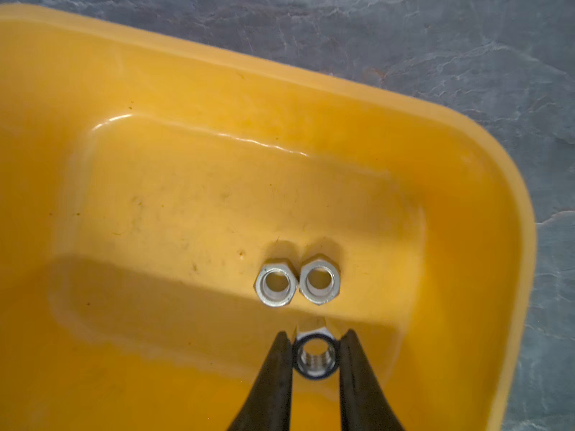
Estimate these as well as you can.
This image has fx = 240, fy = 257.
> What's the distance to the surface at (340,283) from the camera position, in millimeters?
147
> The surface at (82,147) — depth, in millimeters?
159
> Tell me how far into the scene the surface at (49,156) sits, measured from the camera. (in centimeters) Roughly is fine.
15
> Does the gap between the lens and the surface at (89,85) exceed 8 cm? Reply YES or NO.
YES
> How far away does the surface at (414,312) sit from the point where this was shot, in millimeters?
142
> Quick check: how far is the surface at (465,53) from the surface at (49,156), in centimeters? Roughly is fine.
25
